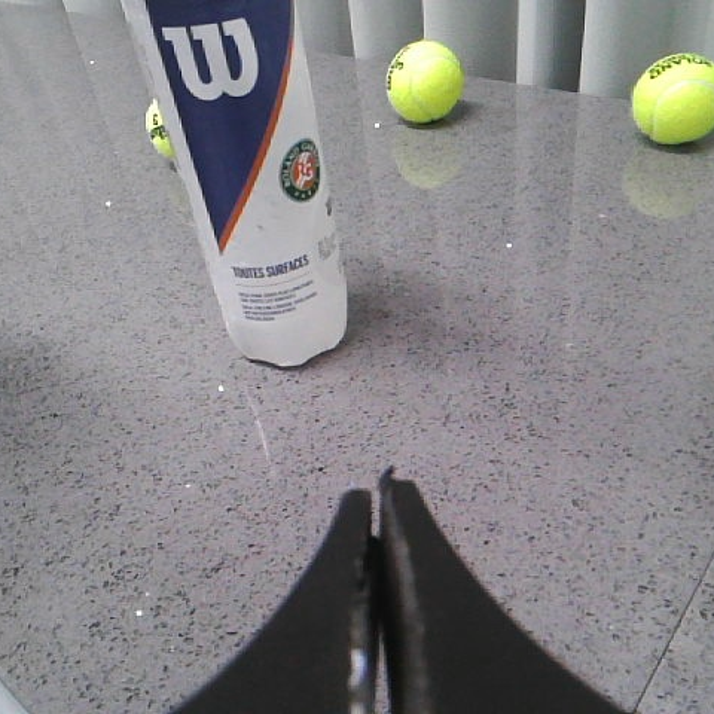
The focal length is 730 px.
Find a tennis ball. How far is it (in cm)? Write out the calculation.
Position in the image: (680, 95)
Opposite edges: (681, 54), (681, 142)
Size in the image = 142 - 54 = 88 px
True size: about 5.9 cm
Depth = focal length * true size / size in the image = 730 * 5.9 / 88 = 48.9 cm
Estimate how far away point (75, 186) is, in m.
0.62
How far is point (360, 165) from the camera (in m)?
0.58
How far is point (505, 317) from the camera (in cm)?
40.8
